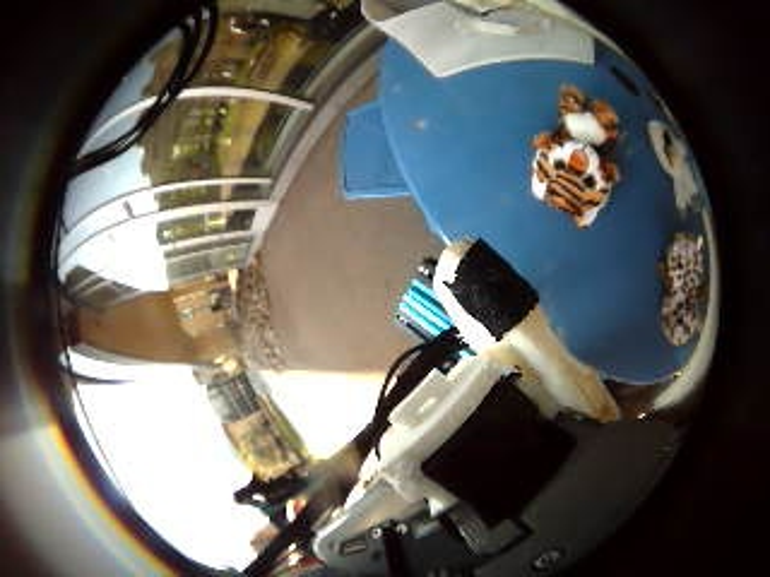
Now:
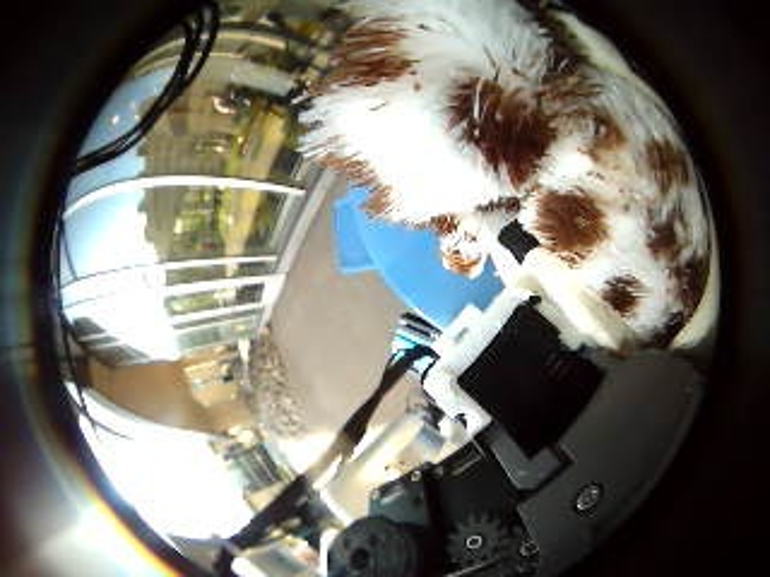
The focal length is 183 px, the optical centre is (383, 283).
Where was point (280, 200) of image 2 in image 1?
[283, 118]
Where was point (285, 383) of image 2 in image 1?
[269, 317]
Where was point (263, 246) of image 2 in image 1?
[259, 168]
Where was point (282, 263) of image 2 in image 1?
[277, 187]
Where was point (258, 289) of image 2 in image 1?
[250, 215]
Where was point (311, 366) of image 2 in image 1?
[298, 302]
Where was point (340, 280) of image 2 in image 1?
[340, 211]
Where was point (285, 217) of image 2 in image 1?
[285, 137]
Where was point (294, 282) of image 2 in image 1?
[289, 208]
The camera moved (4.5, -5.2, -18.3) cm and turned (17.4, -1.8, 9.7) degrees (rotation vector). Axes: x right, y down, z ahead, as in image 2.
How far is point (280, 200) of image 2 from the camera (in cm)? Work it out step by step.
Match in image 1: (283, 118)
Lens distortion: too large to triangulate
Estimated depth ≈ 171.7 cm
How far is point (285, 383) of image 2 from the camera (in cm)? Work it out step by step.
Match in image 1: (269, 317)
Lens distortion: too large to triangulate
Estimated depth ≈ 342.7 cm
